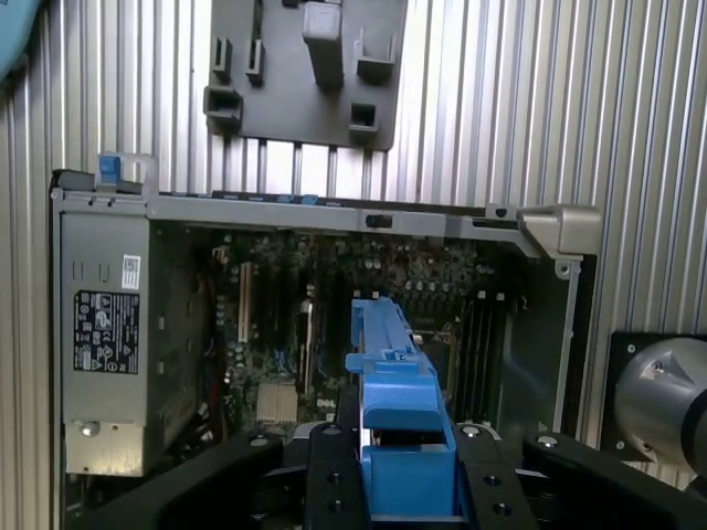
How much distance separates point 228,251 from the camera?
1.566ft

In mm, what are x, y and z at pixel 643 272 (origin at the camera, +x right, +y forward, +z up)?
(342, 510, -1)

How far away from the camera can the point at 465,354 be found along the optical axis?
49.6 centimetres

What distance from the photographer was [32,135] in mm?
478

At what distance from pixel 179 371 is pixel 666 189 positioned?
22.29 inches

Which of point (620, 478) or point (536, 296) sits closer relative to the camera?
point (620, 478)

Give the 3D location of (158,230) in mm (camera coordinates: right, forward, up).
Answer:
(-154, 344, 32)

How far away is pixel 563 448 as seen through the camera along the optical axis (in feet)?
0.36

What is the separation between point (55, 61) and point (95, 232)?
278 mm

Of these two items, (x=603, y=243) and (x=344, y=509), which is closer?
(x=344, y=509)

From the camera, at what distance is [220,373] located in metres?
0.48

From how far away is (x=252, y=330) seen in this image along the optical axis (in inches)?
19.11

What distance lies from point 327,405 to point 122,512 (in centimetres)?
43.0

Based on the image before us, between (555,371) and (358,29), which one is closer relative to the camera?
(555,371)

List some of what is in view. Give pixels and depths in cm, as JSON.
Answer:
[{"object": "blue bracket", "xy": [392, 377], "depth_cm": 12.6}]

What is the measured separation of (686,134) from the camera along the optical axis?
494 millimetres

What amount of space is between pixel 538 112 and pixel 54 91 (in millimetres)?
535

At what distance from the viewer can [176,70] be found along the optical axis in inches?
18.69
